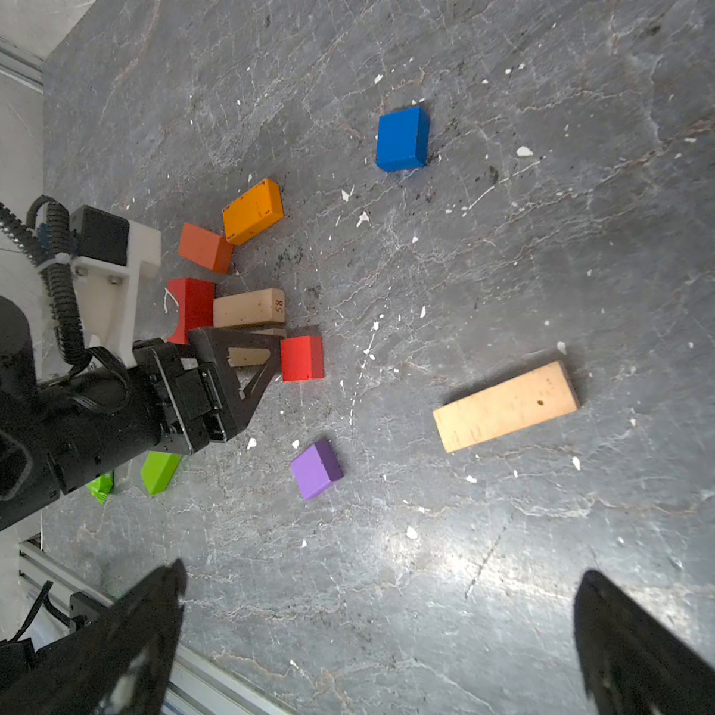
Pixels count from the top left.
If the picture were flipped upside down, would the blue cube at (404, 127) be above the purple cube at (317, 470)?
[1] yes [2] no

[2] no

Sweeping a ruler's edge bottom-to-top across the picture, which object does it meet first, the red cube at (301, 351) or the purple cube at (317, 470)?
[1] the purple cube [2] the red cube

[1] the purple cube

